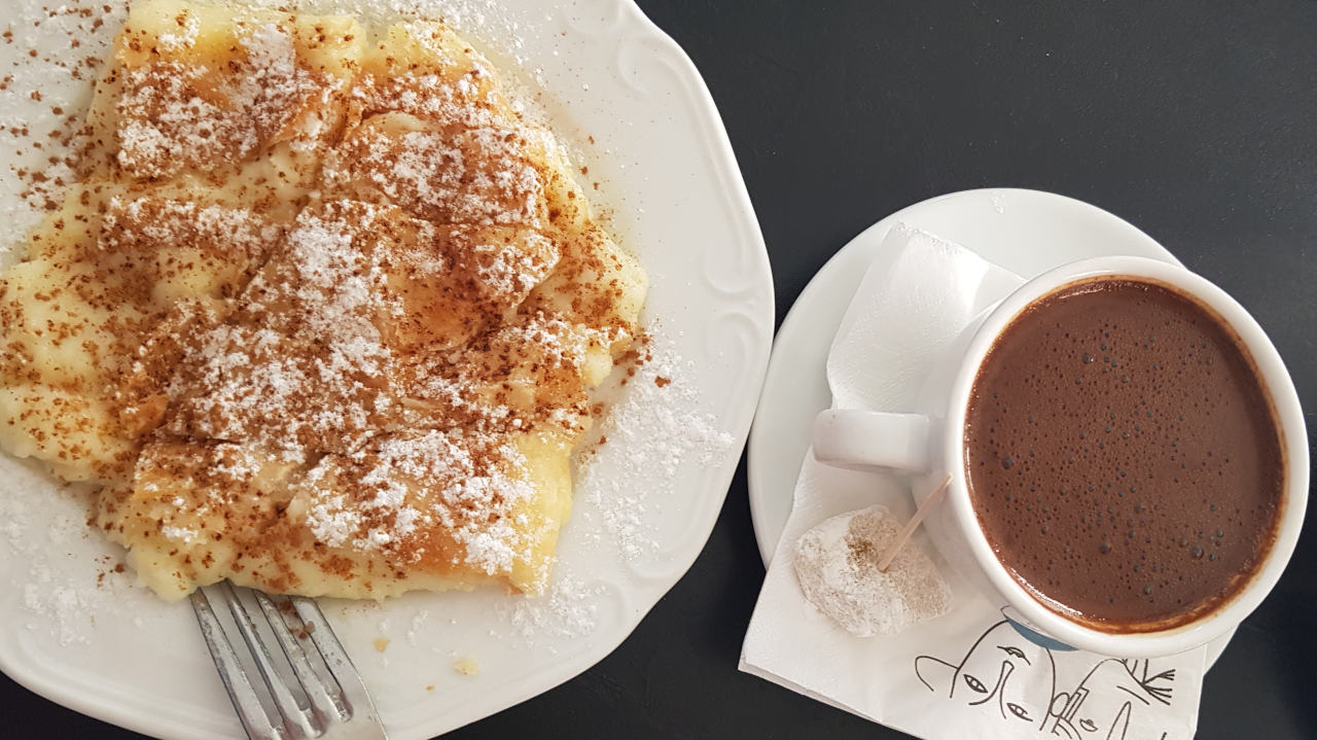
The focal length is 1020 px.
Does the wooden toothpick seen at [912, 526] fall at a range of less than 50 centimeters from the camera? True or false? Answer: True
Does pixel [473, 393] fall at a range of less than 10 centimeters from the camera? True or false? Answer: False
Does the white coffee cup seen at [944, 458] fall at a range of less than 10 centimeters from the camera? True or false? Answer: False
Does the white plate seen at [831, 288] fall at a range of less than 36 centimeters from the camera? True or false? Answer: True
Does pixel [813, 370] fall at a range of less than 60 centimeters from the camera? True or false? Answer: True
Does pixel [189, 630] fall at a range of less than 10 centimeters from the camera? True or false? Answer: False
